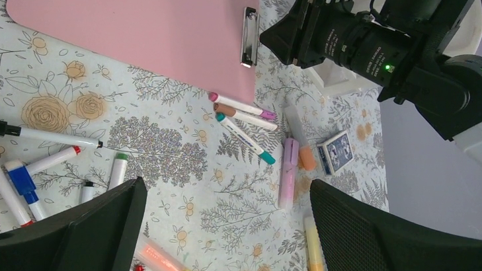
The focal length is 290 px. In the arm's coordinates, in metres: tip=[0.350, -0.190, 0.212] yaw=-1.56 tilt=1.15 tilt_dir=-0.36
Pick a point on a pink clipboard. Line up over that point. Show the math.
Pink clipboard: pixel (165, 28)
Spot straight below the gripper: (110, 185)
Gap right in the picture: about 0.054 m
Gap up in the picture: about 0.200 m
Picture right, in the arm's axes = (cos(yaw), sin(yaw)) = (cos(-1.56), sin(-1.56)) = (0.011, -1.000)
Picture up, in the arm's axes = (-sin(yaw), cos(yaw)) = (1.000, 0.011)
Move = gap right * picture right + gap up * picture up = 0.054 * (0.011, -1.000) + 0.200 * (1.000, 0.011) = (0.201, -0.052) m
Goal = tip + move = (0.350, -0.190) + (0.201, -0.052) = (0.551, -0.242) m
Distance to move = sqrt(0.201^2 + (-0.052)^2) = 0.208 m
Already lined up (within 0.02 m)? 0.208 >= 0.02, so no
